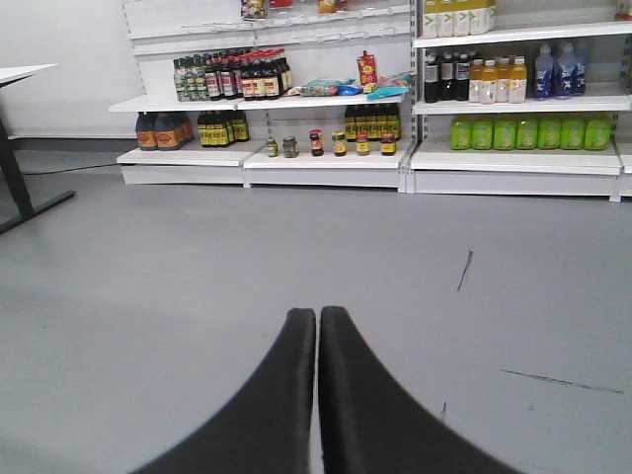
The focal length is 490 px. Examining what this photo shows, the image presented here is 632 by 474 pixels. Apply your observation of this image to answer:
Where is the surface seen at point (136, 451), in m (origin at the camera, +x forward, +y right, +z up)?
(1.235, -0.442, -0.574)

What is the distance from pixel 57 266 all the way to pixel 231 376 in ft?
3.966

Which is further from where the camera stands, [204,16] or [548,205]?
[204,16]

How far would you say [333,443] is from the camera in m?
0.088

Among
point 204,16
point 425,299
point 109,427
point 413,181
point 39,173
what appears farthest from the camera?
point 39,173

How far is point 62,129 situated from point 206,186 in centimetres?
169.1

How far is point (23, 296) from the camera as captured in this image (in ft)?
6.525

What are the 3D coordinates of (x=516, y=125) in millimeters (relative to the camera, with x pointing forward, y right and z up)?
(2301, 952, 453)

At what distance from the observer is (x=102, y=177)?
3269 mm

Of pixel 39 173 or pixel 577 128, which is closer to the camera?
pixel 577 128

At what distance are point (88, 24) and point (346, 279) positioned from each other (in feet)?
8.677

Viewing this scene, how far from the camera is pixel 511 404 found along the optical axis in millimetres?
1230

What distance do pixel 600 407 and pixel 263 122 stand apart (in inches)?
91.07

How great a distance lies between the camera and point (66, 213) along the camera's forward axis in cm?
275.0

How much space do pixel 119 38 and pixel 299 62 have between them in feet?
4.253

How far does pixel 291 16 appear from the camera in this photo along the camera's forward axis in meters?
2.650

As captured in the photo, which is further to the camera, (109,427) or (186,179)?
(186,179)

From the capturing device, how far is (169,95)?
310.4 cm

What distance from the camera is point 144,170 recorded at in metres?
3.012

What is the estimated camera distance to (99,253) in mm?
2262

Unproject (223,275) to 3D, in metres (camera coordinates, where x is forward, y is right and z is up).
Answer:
(1.952, -0.359, -0.210)

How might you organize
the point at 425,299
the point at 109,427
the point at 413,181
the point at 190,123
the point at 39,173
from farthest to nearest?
the point at 39,173 > the point at 190,123 > the point at 413,181 > the point at 425,299 > the point at 109,427

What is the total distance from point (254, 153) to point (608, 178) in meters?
1.774
